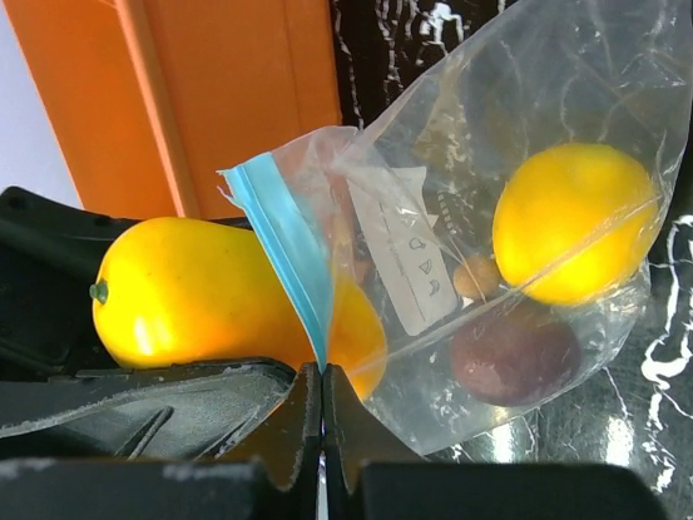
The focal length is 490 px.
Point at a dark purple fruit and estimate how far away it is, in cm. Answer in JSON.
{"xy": [514, 353], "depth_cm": 24.8}
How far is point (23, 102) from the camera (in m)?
0.640
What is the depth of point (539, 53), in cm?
24.4
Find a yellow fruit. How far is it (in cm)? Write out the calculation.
Position in the image: (572, 191)
Opposite edges: (536, 299), (612, 148)
Span in the image = √((612 - 536)² + (299 - 148)²) = 169 px
Actual span ≈ 7.7 cm
Distance from the camera = focal length × actual span / span in the image = 490 × 7.7 / 169 = 22.3 cm
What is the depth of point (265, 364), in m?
0.141
